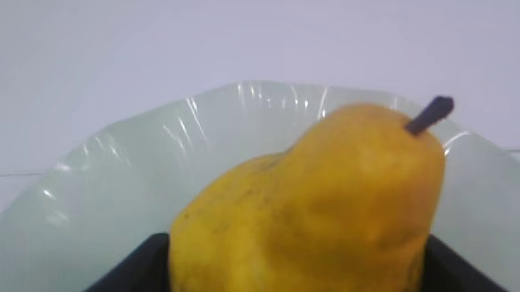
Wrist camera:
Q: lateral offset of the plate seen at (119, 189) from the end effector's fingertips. About 7.3 cm to the left.
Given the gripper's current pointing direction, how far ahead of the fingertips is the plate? Approx. 6.6 cm.
